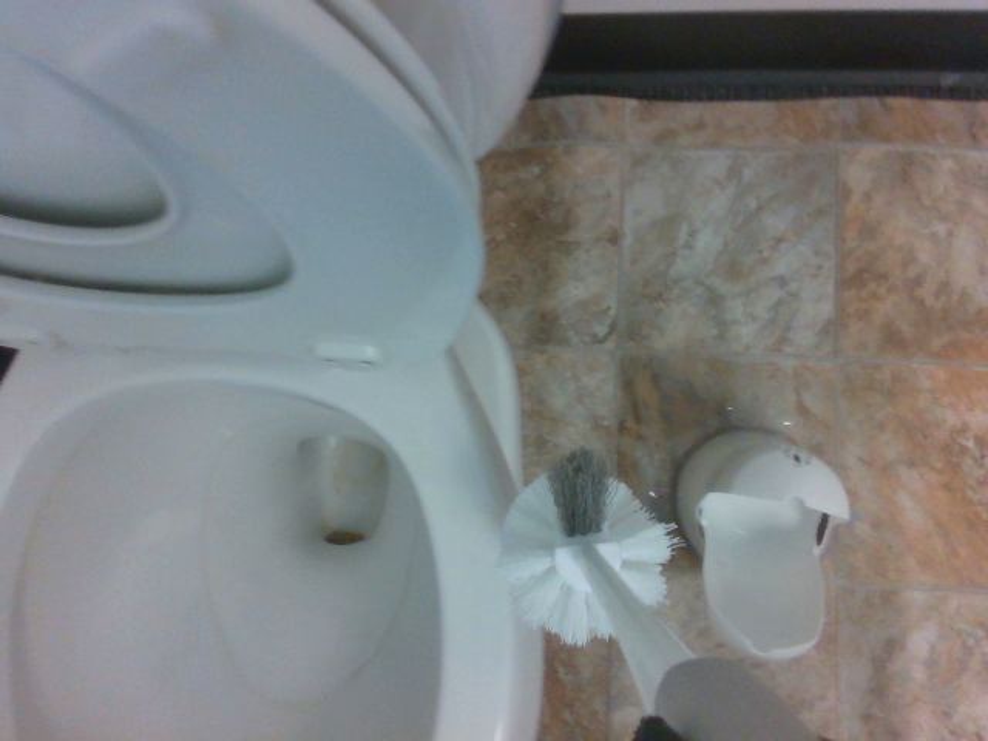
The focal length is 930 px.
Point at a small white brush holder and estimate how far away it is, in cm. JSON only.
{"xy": [760, 502], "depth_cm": 74.2}
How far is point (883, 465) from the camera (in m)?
0.853
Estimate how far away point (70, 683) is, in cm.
62.1
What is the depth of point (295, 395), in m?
0.553
